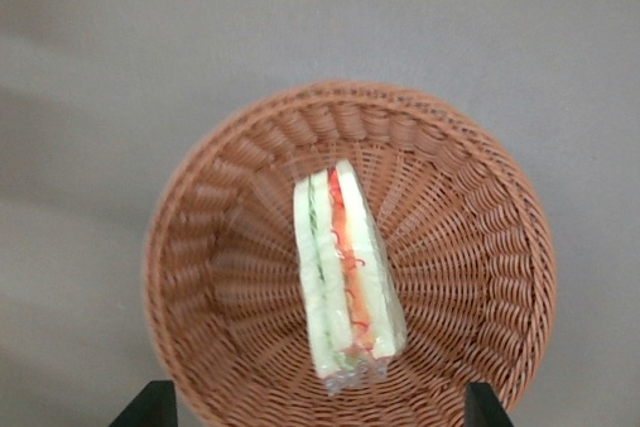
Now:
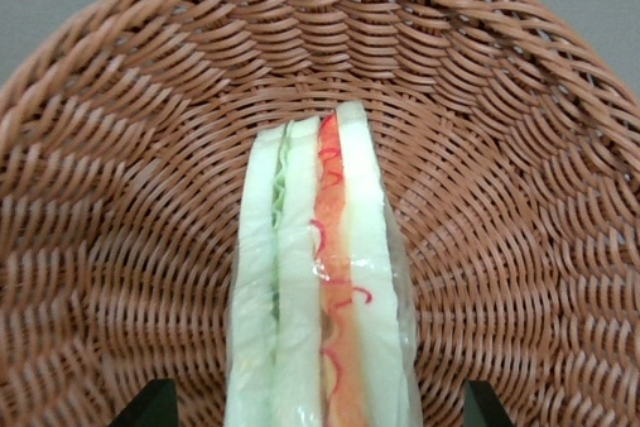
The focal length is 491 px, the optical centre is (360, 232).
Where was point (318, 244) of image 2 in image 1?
[336, 241]
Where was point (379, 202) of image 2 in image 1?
[363, 216]
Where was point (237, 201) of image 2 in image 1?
[290, 223]
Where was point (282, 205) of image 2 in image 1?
[315, 224]
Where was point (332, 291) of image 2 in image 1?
[346, 263]
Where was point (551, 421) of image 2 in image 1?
[489, 319]
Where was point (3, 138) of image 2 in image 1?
[170, 213]
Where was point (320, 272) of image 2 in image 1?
[339, 255]
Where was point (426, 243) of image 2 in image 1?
[400, 228]
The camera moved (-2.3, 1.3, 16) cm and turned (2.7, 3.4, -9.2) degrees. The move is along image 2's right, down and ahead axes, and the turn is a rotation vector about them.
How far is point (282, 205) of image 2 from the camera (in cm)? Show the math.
Same point in image 1: (315, 224)
Lens distortion: small
Corrected for the turn = (315, 224) rotated by (-2.7, -3.4, 9.2) degrees = (286, 238)
Shift in y = 238 − 205 = 33 px
Pixels from centre = 238 − 232 = 6 px
Depth = (focal length × move down − pixels from centre × move ahead) / shift = (491 × 1.3 − 6 × 16) / 33 = (638.3 − 96) / 33 = 542.3 / 33 = 16.4 cm
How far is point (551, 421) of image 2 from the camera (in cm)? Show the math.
Same point in image 1: (489, 319)
Lens distortion: small
Corrected for the turn = (489, 319) rotated by (-2.7, -3.4, 9.2) degrees = (442, 359)
Shift in x = 442 − 551 = -109 px
Pixels from centre = 442 − 360 = 82 px
Depth = (focal length × move right − pixels from centre × move ahead) / shift = (491 × (-2.3) − 82 × 16) / (-109) = (-1129.3 − 1312) / (-109) = -2441.3 / (-109) = 22.4 cm
